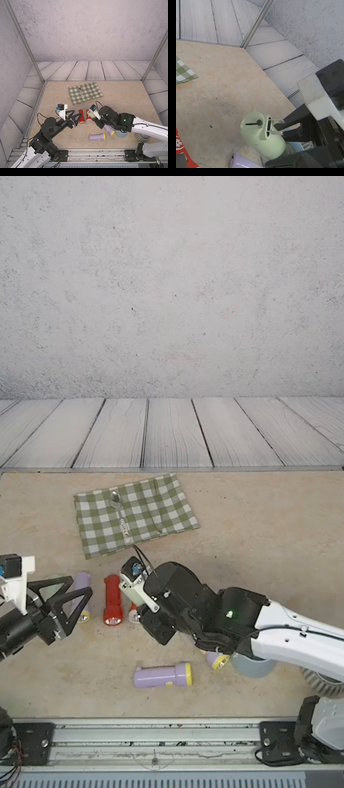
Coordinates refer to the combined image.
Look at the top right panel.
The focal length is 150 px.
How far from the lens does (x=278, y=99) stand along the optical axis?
75.8 cm

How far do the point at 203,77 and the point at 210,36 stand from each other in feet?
0.955

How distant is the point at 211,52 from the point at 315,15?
0.539 m

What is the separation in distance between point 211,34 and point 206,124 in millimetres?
476

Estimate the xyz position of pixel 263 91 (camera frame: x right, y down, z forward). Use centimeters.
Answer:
(1.3, 3.1, 72.5)

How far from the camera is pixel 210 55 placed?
0.650m

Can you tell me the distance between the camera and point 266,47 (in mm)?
908

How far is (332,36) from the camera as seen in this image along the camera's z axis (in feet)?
2.454

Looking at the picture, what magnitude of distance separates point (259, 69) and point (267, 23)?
26.5cm

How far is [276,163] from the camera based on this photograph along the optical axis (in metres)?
0.202

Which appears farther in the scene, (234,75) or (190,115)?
(234,75)

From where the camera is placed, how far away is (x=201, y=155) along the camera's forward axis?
348 mm

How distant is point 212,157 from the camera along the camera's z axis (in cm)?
36.3

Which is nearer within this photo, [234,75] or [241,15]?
[234,75]

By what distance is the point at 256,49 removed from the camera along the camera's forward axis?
93.9 cm

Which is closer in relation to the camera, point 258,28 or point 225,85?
point 225,85

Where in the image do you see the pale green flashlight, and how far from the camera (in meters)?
(263, 139), 0.188 meters

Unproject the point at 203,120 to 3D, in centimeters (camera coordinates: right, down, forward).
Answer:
(-16.0, 9.7, 41.0)
